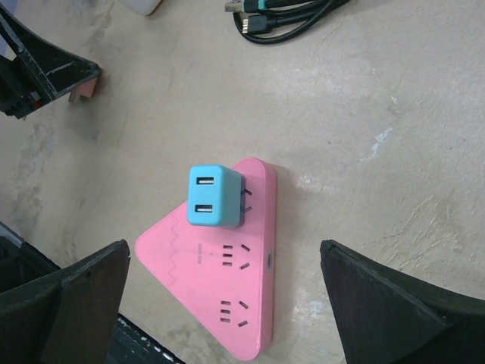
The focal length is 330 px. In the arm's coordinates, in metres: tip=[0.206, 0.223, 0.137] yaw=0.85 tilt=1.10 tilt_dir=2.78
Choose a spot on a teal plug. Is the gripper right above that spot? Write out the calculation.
Teal plug: pixel (214, 197)
Going straight down, the gripper lands at: (318, 245)
Error right in the image ≈ -0.039 m
Error up in the image ≈ 0.029 m
Image right, in the arm's axes = (cos(yaw), sin(yaw)) = (cos(0.85), sin(0.85)) = (0.660, 0.751)
Image up, in the arm's axes = (-sin(yaw), cos(yaw)) = (-0.751, 0.660)
Move = error right × image right + error up × image up = -0.039 × (0.660, 0.751) + 0.029 × (-0.751, 0.660) = (-0.048, -0.010) m
Goal = tip + move = (0.206, 0.223) + (-0.048, -0.010) = (0.158, 0.213) m
Length of the move = √((-0.048)² + (-0.010)²) = 0.049 m
Lined up (within 0.02 m)? 0.049 ≥ 0.02, so no
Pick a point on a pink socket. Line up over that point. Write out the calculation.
Pink socket: pixel (220, 281)
Going straight down, the gripper lands at: (318, 245)
Error right in the image ≈ -0.066 m
Error up in the image ≈ -0.028 m
Image right, in the arm's axes = (cos(yaw), sin(yaw)) = (cos(0.85), sin(0.85)) = (0.660, 0.751)
Image up, in the arm's axes = (-sin(yaw), cos(yaw)) = (-0.751, 0.660)
Move = error right × image right + error up × image up = -0.066 × (0.660, 0.751) + (-0.028) × (-0.751, 0.660) = (-0.023, -0.068) m
Goal = tip + move = (0.206, 0.223) + (-0.023, -0.068) = (0.183, 0.155) m
Length of the move = √((-0.023)² + (-0.068)²) = 0.072 m
Lined up before the move (within 0.02 m)? 0.072 ≥ 0.02, so no
